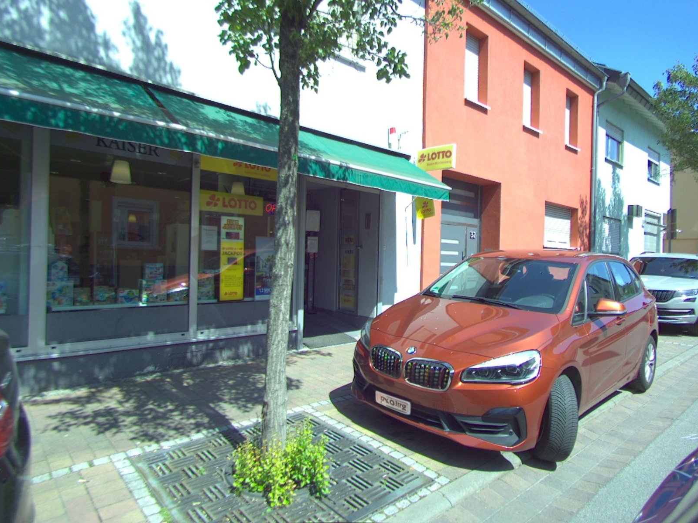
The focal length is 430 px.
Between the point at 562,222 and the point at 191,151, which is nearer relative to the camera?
the point at 191,151

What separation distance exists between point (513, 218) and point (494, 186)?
882mm

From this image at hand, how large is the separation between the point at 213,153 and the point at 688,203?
1307 inches

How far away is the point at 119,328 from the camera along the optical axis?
15.7 ft

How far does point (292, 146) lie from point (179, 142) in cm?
171

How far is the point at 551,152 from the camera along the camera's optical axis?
11.9m

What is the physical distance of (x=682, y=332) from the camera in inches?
362

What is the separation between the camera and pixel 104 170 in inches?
330

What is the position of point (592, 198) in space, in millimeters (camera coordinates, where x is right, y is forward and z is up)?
(7652, 13788, 1895)

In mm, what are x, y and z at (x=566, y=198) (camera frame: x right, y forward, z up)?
(6211, 12522, 1750)

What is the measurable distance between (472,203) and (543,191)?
2394 mm

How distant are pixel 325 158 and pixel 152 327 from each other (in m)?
2.83

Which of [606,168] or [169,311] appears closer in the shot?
[169,311]

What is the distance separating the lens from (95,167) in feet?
27.0

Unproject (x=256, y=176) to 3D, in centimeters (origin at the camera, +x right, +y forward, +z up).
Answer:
(-128, 596, 114)

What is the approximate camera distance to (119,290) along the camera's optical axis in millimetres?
4960

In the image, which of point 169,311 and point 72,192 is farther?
point 72,192

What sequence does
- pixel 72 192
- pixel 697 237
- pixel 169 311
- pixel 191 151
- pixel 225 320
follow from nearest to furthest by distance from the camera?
pixel 191 151 < pixel 169 311 < pixel 225 320 < pixel 72 192 < pixel 697 237

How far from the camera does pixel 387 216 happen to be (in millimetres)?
7802

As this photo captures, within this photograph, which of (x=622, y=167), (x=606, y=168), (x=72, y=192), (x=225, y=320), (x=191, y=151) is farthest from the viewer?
(x=622, y=167)

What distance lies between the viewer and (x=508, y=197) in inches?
410

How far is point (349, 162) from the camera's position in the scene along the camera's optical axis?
573cm

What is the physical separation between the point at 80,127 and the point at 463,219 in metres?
8.32
